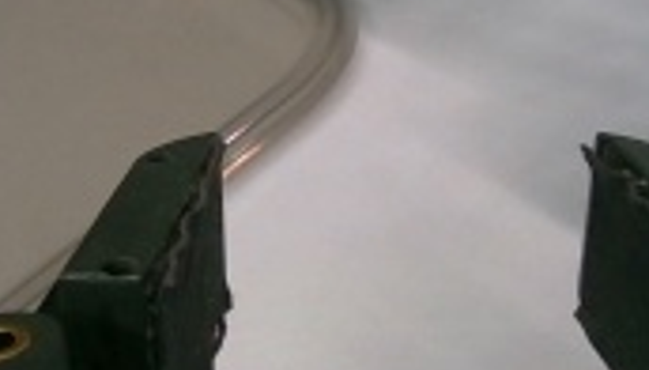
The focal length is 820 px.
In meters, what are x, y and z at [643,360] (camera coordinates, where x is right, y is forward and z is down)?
(0.033, 0.085, 0.018)

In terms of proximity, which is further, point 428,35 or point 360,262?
point 428,35

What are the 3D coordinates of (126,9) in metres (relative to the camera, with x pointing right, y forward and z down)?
(-0.060, 0.249, -0.054)

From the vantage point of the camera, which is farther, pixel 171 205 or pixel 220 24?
pixel 220 24

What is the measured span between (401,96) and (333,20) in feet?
0.102

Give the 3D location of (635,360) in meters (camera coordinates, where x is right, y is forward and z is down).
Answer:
(0.033, 0.086, 0.018)

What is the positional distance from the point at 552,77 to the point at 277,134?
69 millimetres

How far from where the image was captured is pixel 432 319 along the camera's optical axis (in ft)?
0.548

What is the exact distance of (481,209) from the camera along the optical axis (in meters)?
0.180

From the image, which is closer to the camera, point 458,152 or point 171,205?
point 171,205

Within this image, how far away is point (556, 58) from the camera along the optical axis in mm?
202

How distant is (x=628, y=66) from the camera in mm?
196

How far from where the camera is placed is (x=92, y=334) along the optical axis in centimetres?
7.1

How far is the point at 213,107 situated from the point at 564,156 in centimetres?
9.0

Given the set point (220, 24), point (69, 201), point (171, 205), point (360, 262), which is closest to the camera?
point (171, 205)

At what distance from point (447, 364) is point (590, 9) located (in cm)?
10.5

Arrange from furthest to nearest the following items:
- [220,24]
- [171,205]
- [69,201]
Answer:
[220,24]
[69,201]
[171,205]

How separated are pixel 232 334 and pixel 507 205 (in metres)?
0.065

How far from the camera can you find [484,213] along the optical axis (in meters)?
0.179

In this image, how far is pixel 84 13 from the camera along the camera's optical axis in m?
0.252

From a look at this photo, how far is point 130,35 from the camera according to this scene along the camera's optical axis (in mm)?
241

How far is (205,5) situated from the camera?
0.241 meters

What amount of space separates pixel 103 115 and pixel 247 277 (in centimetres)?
7.0
